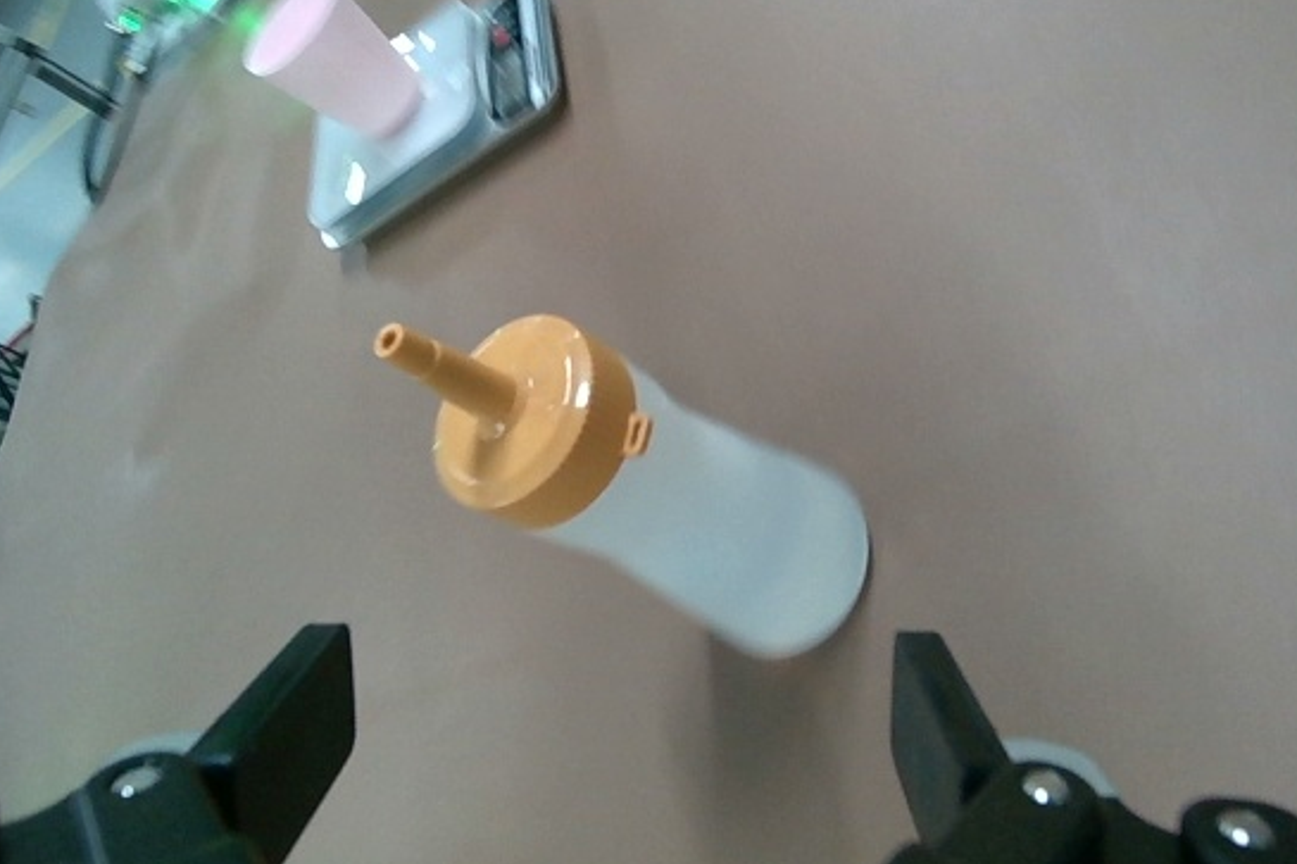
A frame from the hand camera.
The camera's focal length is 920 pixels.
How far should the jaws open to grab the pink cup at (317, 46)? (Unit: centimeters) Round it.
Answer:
7
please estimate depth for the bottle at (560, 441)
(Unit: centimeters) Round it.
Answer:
22
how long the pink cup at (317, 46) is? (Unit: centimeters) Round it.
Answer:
10
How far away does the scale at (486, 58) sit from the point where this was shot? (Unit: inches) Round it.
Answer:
24
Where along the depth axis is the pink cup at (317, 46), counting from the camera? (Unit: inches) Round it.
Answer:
21
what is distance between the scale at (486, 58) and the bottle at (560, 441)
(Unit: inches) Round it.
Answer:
18
